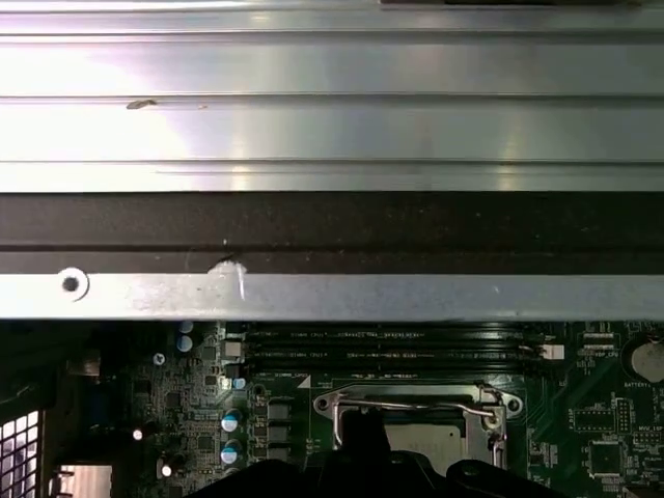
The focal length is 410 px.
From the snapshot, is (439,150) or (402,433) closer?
(402,433)

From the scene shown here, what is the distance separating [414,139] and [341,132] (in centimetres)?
4.2

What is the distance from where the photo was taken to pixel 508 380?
203mm

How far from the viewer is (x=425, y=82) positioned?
23.9 cm

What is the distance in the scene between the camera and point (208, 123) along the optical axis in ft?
0.797

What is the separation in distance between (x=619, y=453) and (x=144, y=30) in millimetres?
347

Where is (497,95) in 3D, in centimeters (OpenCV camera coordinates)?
(9.6, -9.2, 23.6)

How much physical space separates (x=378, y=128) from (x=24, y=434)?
8.71 inches

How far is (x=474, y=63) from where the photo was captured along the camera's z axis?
239mm

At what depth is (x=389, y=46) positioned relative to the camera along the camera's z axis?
0.793 feet

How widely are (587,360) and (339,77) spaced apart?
20.3 centimetres

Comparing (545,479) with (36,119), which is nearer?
(545,479)

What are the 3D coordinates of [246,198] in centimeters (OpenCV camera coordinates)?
(-1.2, -0.8, 6.0)

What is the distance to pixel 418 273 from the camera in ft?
0.195

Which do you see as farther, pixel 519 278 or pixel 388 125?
pixel 388 125

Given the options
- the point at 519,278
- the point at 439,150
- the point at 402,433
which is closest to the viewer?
the point at 519,278

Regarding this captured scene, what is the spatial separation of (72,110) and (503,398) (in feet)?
0.963

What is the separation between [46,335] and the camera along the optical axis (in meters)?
0.141

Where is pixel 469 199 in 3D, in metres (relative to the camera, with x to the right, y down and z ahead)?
(0.020, -0.008, 0.059)

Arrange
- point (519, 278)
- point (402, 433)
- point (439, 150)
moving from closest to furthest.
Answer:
point (519, 278)
point (402, 433)
point (439, 150)

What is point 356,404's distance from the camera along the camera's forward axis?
199 millimetres

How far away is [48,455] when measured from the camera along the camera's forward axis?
0.563 ft

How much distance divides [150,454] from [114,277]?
7.15 inches
